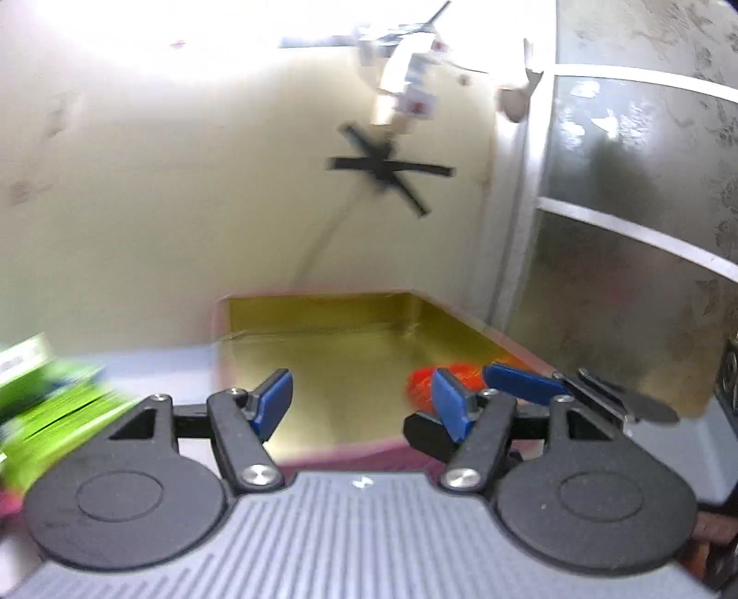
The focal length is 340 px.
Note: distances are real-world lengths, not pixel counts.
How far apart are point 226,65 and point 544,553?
484 millimetres

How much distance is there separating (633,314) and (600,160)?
0.269m

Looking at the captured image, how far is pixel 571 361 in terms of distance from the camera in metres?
0.547

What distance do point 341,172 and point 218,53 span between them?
0.776ft

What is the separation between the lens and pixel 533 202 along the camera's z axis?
0.561 m

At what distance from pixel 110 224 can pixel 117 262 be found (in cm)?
4.7

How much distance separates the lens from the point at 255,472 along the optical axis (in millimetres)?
66

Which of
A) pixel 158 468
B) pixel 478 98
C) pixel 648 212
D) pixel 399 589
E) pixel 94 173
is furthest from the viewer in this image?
pixel 478 98

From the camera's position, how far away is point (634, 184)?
0.408 metres

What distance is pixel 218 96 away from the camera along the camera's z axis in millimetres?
332

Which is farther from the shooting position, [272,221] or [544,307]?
[544,307]

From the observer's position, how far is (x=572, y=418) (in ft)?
0.270

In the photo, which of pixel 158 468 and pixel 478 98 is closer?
pixel 158 468

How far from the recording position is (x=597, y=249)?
48.8cm

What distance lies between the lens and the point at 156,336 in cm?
37.7

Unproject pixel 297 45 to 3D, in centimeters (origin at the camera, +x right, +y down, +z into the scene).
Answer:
(-8.8, -34.7, 35.2)

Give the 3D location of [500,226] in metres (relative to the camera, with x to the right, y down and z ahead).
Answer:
(0.256, -0.152, 0.601)

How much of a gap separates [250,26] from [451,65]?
0.334 m

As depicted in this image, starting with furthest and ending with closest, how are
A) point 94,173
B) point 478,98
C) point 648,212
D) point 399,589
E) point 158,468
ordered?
point 478,98
point 648,212
point 94,173
point 158,468
point 399,589

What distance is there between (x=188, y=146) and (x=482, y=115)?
0.486m

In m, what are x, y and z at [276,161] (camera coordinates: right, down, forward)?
(-0.110, -0.182, 0.394)

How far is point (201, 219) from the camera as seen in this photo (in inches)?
14.61

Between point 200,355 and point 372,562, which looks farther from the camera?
point 200,355
